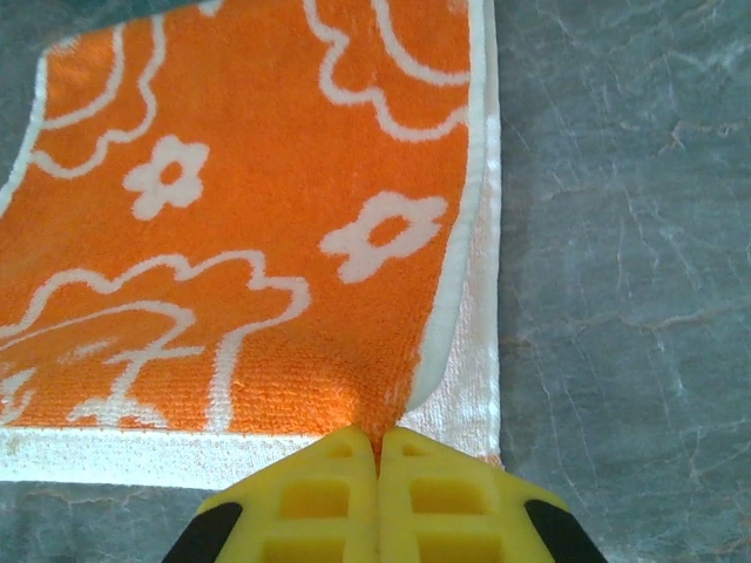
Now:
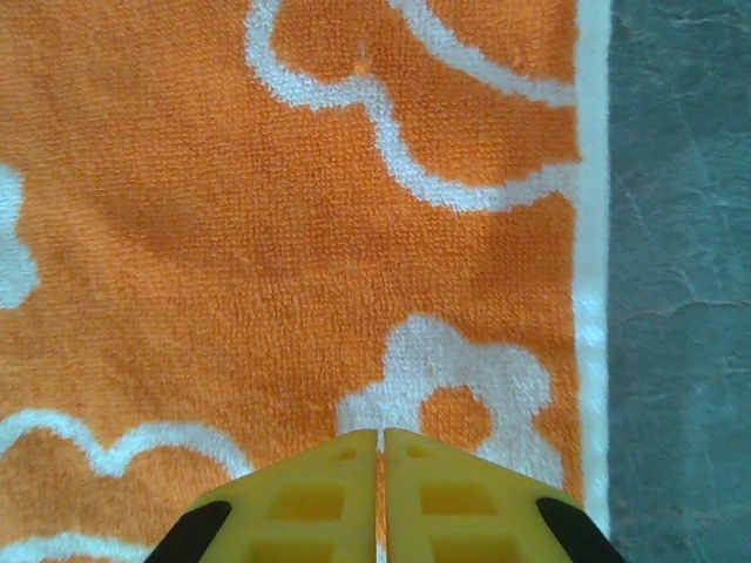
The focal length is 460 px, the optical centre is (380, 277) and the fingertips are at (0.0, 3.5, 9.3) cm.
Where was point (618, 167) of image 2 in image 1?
[509, 118]
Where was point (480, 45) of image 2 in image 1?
[428, 64]
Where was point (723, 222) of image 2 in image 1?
[574, 144]
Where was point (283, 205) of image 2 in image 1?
[328, 150]
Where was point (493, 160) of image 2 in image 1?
[431, 116]
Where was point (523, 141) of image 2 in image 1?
[445, 104]
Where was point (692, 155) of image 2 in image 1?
[553, 110]
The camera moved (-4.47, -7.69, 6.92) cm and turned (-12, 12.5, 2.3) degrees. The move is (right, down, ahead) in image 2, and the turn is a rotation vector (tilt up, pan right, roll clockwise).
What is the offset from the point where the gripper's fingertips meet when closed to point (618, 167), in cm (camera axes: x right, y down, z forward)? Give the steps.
Match in image 1: (509, 118)
Lens distortion: small
Corrected for the turn = (509, 118) rotated by (12, -12.5, -2.3) degrees = (404, 5)
Shift in x = 404 - 618 = -214 px
Pixels from centre = 404 - 380 = 24 px
Depth = (focal length * move right - pixels from centre * move ahead) / shift = (460 * (-4.47) - 24 * 6.92) / (-214) = (-2056.2 - 166.08) / (-214) = -2222.28 / (-214) = 10.4 cm
Right of the camera = (x - centre x) * depth / focal length = (618 - 380) * 10.4 / 460 = 5.4 cm
Down from the camera = (y - centre y) * depth / focal length = (167 - 277) * 10.4 / 460 = -2.5 cm
From the fingertips = (right, down, depth) - fingertips = (5.4, -2.5, 10.4) - (0.0, 3.5, 9.3) = (5.4, -6.0, 1.1) cm
Between the fingers? no
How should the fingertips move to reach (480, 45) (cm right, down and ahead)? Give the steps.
Match in image 1: (428, 64)
Lens distortion: small
Corrected for the turn = (428, 64) rotated by (12, -12.5, -2.3) degrees = (315, -69)
Shift in x = 315 - 480 = -165 px
Pixels from centre = 315 - 380 = -65 px
Depth = (focal length * move right - pixels from centre * move ahead) / shift = (460 * (-4.47) - (-65) * 6.92) / (-165) = (-2056.2 - (-449.8)) / (-165) = -1606.4 / (-165) = 9.7 cm
Right of the camera = (x - centre x) * depth / focal length = (480 - 380) * 9.7 / 460 = 2.1 cm
Down from the camera = (y - centre y) * depth / focal length = (45 - 277) * 9.7 / 460 = -4.9 cm
From the fingertips = (right, down, depth) - fingertips = (2.1, -4.9, 9.7) - (0.0, 3.5, 9.3) = (2.1, -8.4, 0.4) cm
Between the fingers? no
